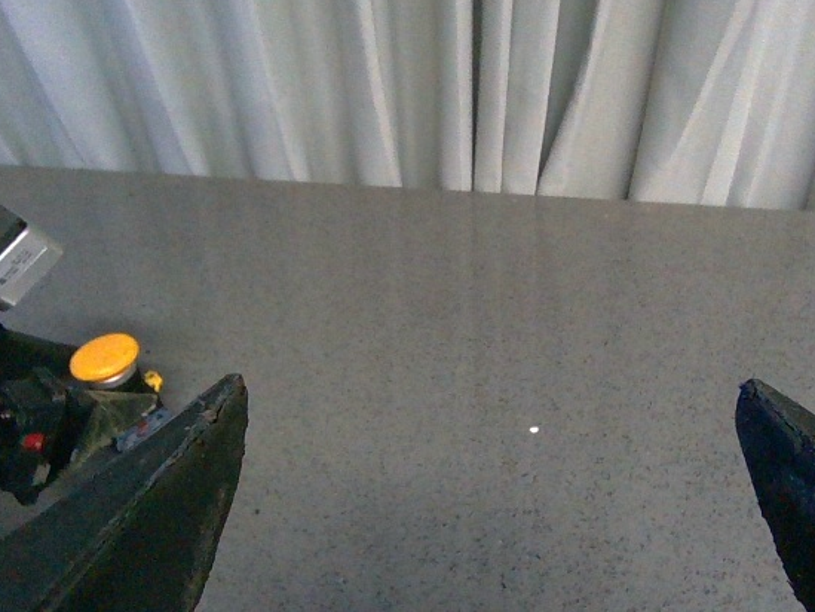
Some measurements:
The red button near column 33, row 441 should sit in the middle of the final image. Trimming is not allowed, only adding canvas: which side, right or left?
left
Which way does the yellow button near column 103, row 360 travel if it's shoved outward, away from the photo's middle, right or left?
left
